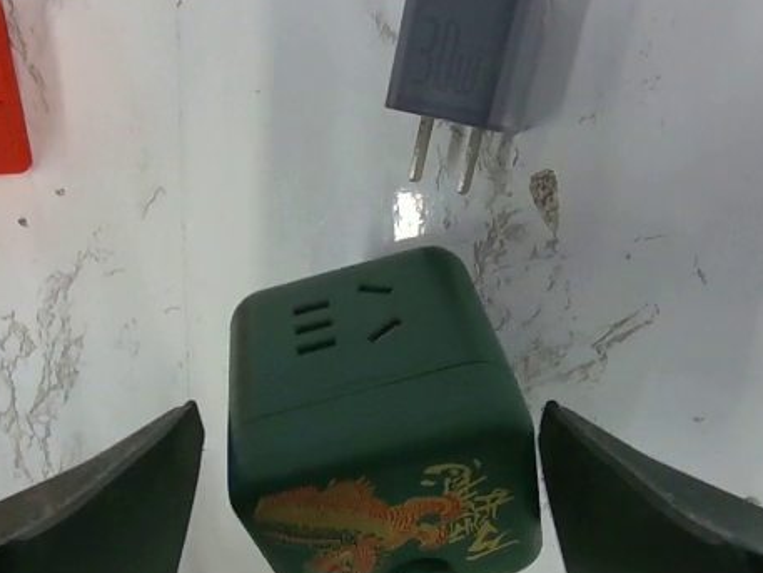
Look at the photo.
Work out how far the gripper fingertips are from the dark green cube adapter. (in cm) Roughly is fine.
4 cm
